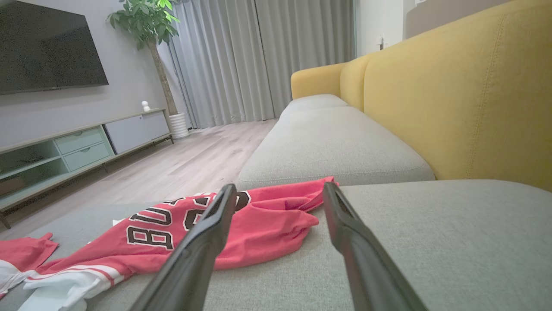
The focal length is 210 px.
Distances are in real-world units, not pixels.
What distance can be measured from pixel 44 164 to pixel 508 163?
8.969 feet

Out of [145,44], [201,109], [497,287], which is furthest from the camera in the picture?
[201,109]

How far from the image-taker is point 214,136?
295.0 cm

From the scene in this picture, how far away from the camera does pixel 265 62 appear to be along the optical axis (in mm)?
3325

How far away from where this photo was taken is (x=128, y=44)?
2709 millimetres

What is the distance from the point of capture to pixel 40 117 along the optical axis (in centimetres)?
175.1

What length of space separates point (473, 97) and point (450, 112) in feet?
0.204

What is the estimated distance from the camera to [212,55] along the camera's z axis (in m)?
3.418

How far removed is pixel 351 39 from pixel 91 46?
10.538ft

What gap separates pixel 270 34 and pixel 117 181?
112.06 inches

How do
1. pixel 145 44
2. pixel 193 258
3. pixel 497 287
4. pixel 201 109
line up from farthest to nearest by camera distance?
pixel 201 109 > pixel 145 44 > pixel 497 287 > pixel 193 258

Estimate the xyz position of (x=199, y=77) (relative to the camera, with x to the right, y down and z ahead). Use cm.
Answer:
(-130.0, -161.4, 358.4)

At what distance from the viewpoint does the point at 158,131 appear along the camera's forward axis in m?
2.681

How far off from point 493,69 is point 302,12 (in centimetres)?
333.9

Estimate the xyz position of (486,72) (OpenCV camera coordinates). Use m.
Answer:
(0.414, -0.197, 0.396)

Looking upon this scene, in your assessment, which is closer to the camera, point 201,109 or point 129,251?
point 129,251

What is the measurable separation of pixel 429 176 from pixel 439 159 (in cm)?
5.8

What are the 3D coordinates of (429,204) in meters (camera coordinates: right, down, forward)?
(0.229, 0.048, 0.312)

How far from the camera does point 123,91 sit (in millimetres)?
2605

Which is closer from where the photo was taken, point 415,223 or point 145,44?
point 415,223

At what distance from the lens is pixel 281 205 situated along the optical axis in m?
0.287

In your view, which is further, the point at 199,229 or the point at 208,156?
the point at 208,156

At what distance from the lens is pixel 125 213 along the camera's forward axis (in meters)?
0.452
